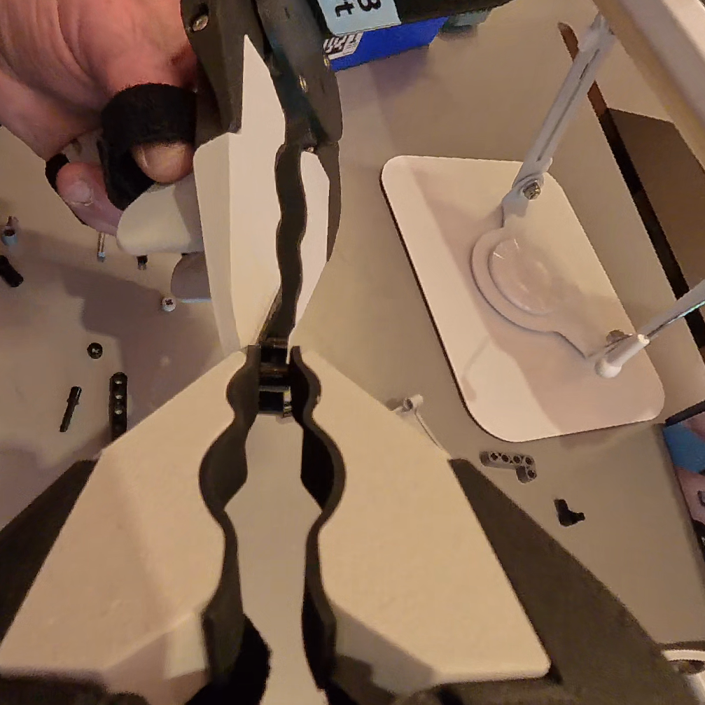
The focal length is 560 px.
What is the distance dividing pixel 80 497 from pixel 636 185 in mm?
589

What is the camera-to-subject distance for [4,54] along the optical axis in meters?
0.20

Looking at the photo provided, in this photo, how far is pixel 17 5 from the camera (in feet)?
0.64

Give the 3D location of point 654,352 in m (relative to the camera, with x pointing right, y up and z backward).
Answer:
(0.216, -0.005, -0.453)

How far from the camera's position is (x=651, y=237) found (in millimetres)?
533

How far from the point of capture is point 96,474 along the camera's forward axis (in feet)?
0.28

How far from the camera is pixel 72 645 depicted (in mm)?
58

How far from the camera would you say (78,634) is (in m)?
0.06

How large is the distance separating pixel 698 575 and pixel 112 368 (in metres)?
0.37

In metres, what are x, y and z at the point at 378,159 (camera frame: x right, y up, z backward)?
(0.014, 0.138, -0.437)

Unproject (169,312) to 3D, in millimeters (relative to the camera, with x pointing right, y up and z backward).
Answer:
(-103, 20, -304)

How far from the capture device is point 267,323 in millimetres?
162

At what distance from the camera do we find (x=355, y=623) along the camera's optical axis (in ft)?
0.22

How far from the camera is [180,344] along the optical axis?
29.8 cm
